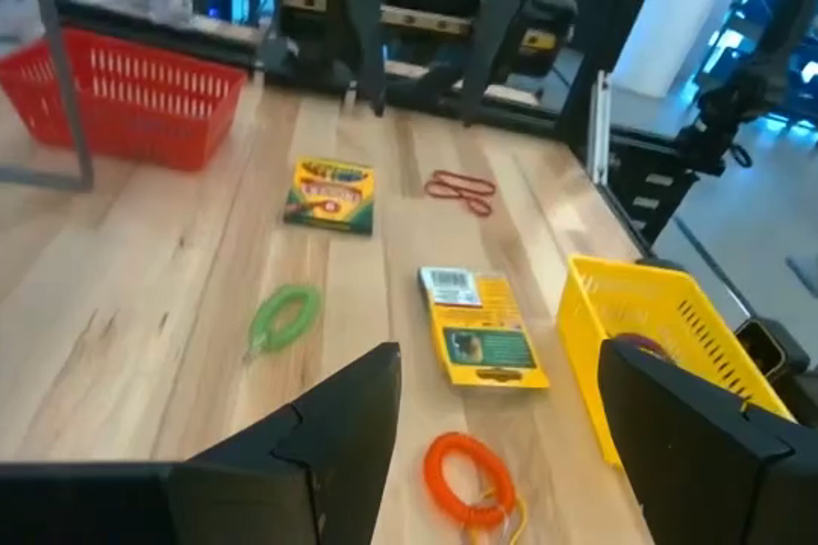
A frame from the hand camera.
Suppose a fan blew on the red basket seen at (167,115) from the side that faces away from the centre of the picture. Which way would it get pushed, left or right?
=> Right.
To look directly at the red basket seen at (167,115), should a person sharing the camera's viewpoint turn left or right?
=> Left.
